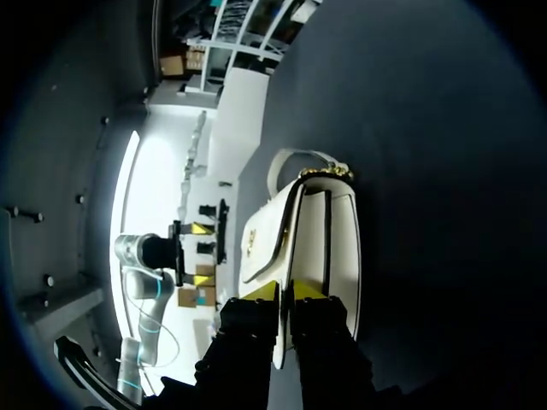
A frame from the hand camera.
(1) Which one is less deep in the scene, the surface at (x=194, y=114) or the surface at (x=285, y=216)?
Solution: the surface at (x=285, y=216)
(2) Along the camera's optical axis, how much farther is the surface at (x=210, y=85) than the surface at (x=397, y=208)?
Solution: 256.9 cm
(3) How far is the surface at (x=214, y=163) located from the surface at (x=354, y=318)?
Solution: 64.2 cm
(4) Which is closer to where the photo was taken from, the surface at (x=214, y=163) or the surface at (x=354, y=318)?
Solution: the surface at (x=354, y=318)
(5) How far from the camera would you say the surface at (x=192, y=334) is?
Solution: 239.4 cm
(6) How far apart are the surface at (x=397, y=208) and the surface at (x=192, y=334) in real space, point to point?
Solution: 359.3 cm
